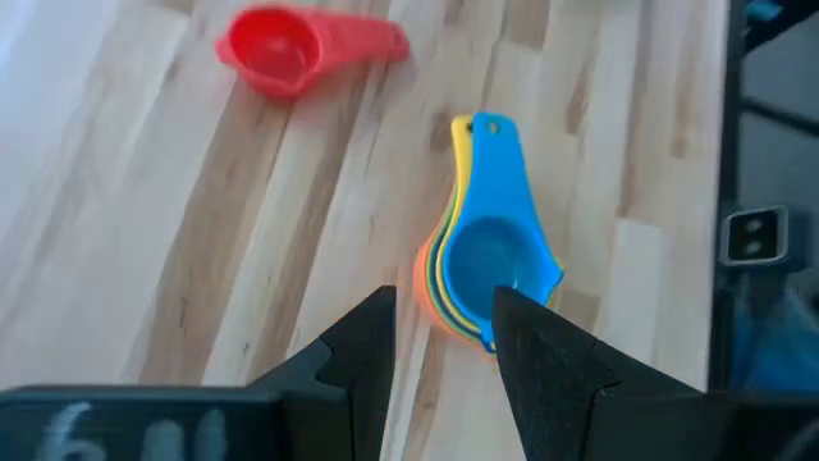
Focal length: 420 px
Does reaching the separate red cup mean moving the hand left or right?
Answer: left
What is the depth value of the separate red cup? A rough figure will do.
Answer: 29 centimeters
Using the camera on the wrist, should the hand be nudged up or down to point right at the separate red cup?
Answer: up
